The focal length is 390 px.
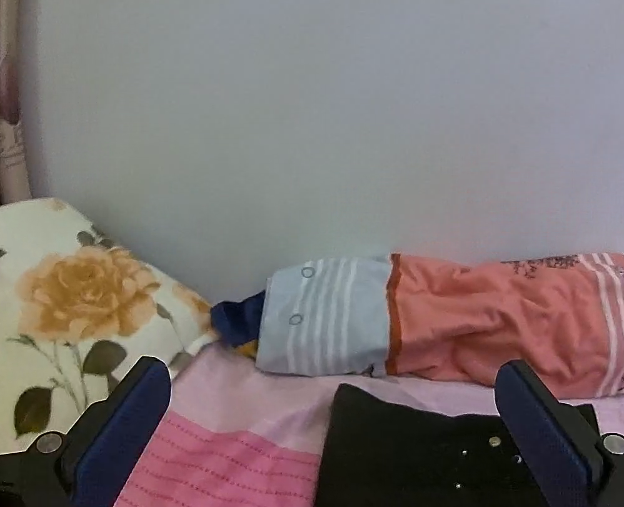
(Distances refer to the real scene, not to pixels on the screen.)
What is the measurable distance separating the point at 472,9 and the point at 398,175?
0.849 ft

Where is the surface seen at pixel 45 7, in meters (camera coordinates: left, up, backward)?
(0.567, 0.503, -0.528)

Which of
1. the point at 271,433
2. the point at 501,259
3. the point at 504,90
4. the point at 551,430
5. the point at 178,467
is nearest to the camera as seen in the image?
the point at 551,430

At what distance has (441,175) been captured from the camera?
19.57 inches

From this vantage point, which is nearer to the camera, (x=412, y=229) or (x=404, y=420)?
(x=404, y=420)

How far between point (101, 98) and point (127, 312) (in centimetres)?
44.2

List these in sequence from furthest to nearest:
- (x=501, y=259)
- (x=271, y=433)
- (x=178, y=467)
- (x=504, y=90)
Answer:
1. (x=501, y=259)
2. (x=504, y=90)
3. (x=271, y=433)
4. (x=178, y=467)

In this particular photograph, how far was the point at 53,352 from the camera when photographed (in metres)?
0.301

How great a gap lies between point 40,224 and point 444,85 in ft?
1.868

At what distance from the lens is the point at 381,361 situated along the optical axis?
1.389 feet

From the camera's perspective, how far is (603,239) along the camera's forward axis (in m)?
0.453

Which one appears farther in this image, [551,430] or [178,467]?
[178,467]

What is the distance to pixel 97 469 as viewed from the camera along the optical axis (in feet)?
0.210

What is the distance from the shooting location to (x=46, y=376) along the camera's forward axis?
0.925 ft

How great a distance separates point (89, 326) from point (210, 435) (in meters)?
0.169

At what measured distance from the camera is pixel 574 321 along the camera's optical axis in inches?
15.06

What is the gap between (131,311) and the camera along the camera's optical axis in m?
0.397

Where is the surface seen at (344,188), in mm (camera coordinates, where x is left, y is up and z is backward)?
(-46, 93, -544)

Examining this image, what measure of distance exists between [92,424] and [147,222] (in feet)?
2.137

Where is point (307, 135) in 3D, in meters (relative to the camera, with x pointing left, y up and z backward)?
(0.008, 0.168, -0.529)

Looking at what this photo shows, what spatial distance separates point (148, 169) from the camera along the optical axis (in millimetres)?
622

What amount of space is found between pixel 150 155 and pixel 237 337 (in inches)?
14.34

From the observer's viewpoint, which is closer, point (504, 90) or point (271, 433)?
point (271, 433)
